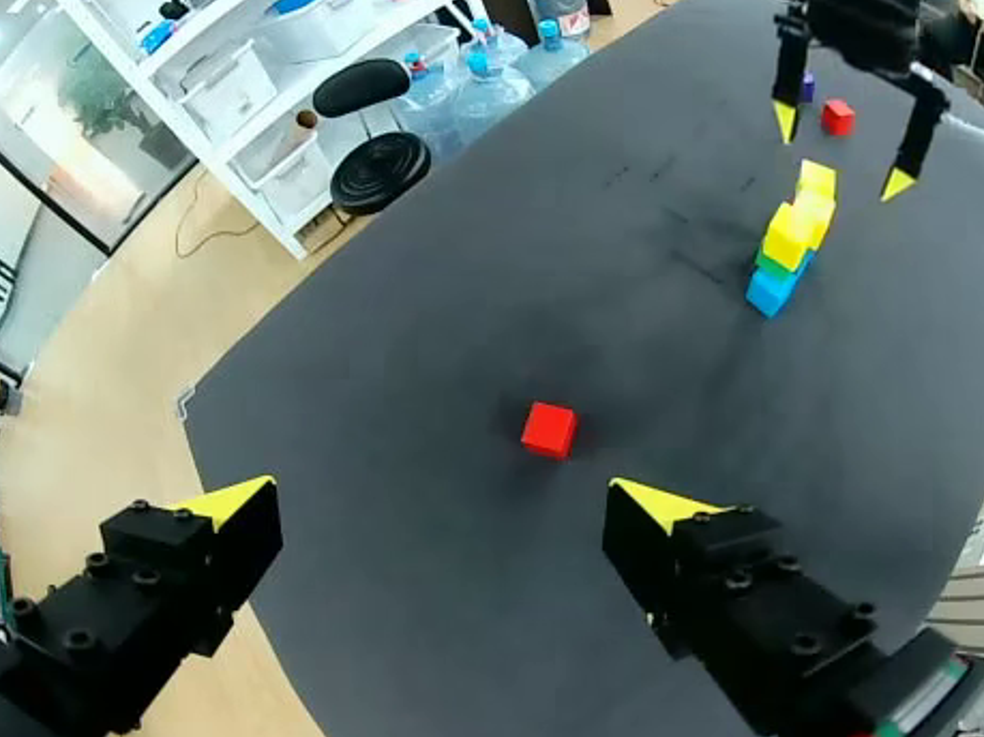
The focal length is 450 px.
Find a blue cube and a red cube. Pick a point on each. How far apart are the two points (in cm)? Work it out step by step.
Blue cube: pixel (768, 294), depth ≈ 28.1 cm
Red cube: pixel (549, 429), depth ≈ 30.0 cm
Offset across the image ≈ 20.2 cm
Depth offset = 30.0 - 28.1 = 1.9 cm
Distance = √(offset across the image² + depth offset²) = √(20.2² + 1.9²) = 20.3 cm
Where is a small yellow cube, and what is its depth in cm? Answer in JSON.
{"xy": [811, 204], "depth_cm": 23.4}
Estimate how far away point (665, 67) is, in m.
0.48
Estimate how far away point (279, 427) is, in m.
0.42
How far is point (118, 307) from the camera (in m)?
2.25
